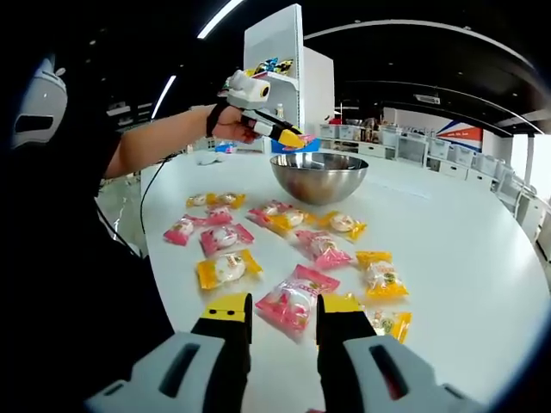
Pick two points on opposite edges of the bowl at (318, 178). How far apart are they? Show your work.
Actual size ≈ 15.5 cm
Opposite edges: (277, 178), (362, 178)
Apparent size = 362 - 277 = 85 px
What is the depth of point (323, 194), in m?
0.308
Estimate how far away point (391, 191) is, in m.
0.441
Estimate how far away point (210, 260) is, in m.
0.198
